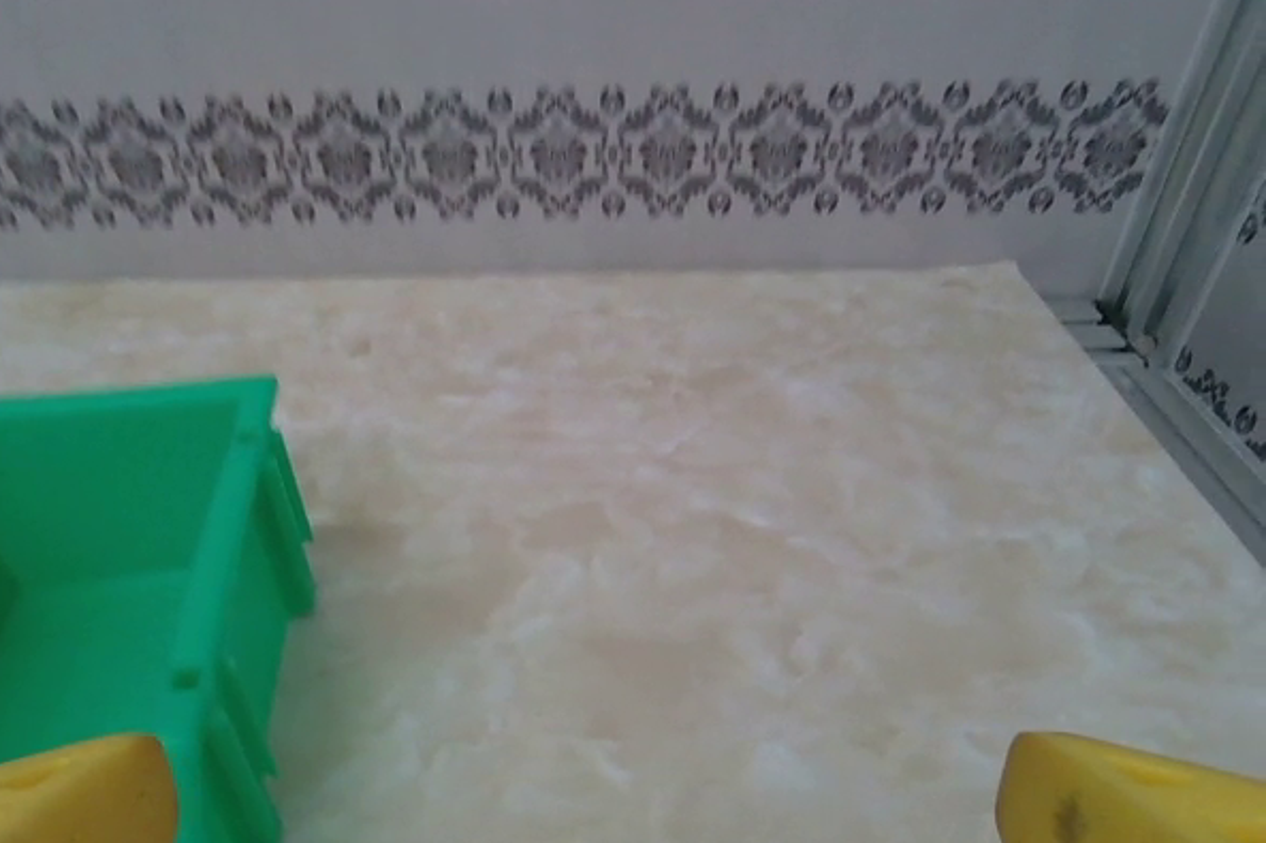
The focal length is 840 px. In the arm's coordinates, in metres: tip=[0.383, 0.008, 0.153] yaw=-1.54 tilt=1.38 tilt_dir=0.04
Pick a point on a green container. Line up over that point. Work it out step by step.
Green container: at (105, 577)
Spot straight below the gripper: below the image
Gap right in the image: about -0.181 m
Gap up in the image: about 0.168 m
Image right, in the arm's axes = (cos(yaw), sin(yaw)) = (cos(-1.54), sin(-1.54)) = (0.031, -1.000)
Image up, in the arm's axes = (-sin(yaw), cos(yaw)) = (1.000, 0.031)
Move = gap right * image right + gap up * image up = -0.181 * (0.031, -1.000) + 0.168 * (1.000, 0.031) = (0.162, 0.186) m
Goal = tip + move = (0.383, 0.008) + (0.162, 0.186) = (0.545, 0.194) m
Distance to move = sqrt(0.162^2 + 0.186^2) = 0.247 m
Lined up to begin with (within 0.02 m)? 0.247 >= 0.02, so no
